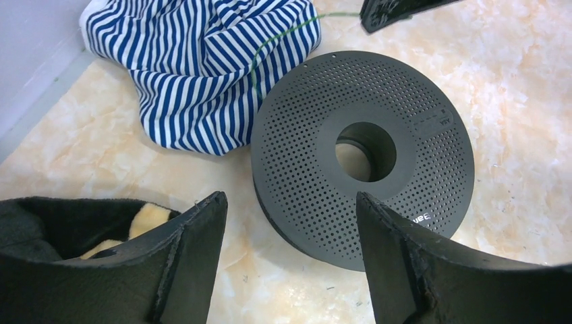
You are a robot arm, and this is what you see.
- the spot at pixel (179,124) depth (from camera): 28.9 cm
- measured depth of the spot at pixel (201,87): 27.4 cm
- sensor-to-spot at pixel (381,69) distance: 27.5 cm
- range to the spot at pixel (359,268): 22.7 cm
